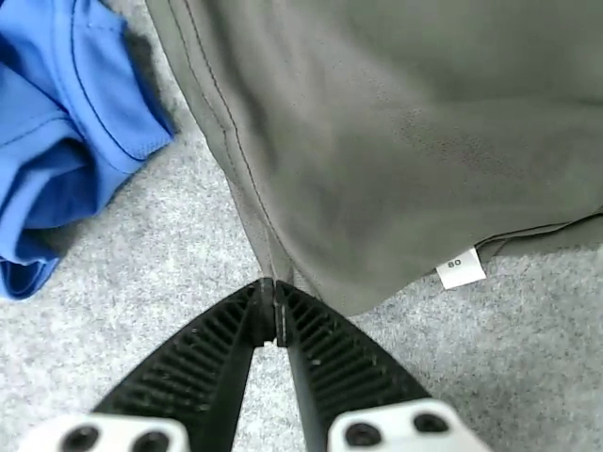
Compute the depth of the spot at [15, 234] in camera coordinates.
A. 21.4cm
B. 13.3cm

B

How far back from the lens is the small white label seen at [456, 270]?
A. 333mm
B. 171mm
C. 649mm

B

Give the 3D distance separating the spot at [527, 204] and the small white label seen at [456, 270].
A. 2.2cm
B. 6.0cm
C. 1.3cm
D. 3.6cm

D

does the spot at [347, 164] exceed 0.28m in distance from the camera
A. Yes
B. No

B

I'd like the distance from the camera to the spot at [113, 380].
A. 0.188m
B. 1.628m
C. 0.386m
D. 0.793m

A

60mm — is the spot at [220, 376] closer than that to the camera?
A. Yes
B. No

B

